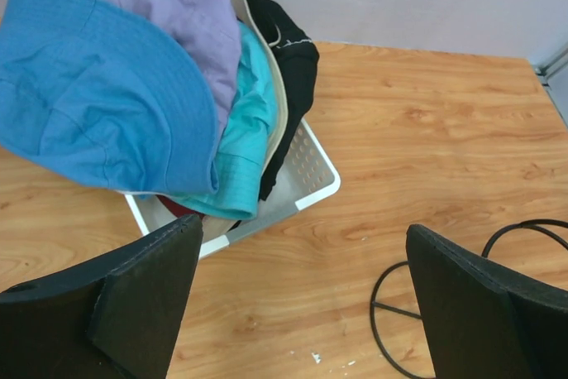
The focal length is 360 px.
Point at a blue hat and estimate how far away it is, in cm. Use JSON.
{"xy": [90, 95], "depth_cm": 33.1}
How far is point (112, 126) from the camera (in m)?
0.335
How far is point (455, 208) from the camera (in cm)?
54.3
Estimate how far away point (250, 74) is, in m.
0.357
